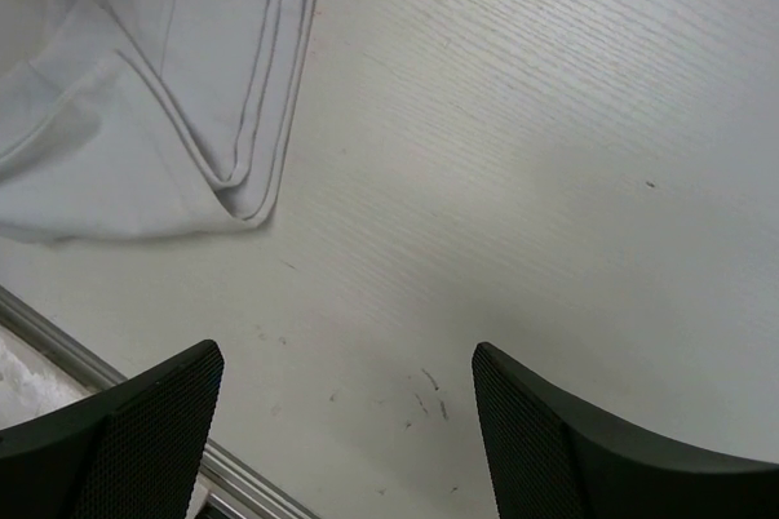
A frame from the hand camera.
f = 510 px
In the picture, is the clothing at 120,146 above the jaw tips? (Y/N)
Y
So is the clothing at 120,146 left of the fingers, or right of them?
left
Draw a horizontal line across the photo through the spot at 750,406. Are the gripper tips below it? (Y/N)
N
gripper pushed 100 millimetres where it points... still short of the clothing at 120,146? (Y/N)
Y
